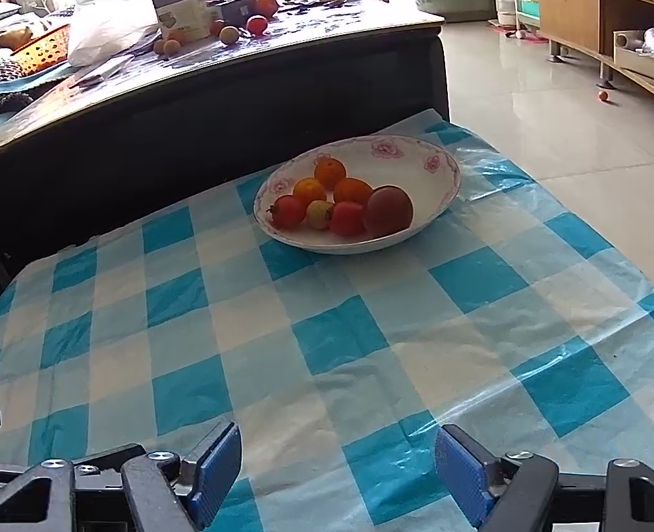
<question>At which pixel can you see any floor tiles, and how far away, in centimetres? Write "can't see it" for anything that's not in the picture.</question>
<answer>(569, 114), 128.3 cm</answer>
